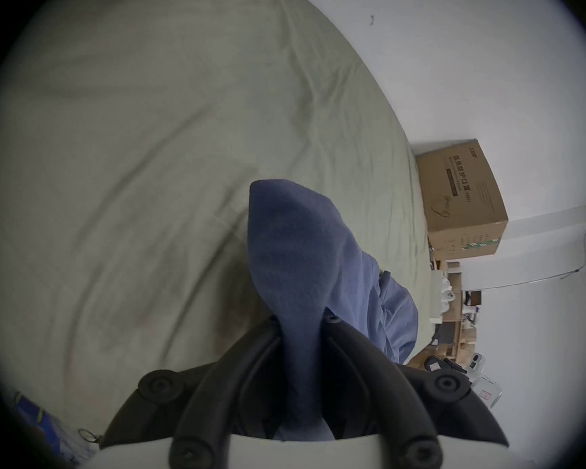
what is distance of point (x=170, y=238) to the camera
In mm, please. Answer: 100 millimetres
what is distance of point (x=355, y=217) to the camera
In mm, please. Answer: 262 millimetres
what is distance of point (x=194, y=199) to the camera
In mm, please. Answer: 114 millimetres
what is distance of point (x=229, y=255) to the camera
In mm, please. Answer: 126 millimetres
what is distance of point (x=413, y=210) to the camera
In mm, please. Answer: 609 millimetres
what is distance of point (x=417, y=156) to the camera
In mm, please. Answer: 1090 millimetres
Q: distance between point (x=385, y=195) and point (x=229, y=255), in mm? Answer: 370 millimetres
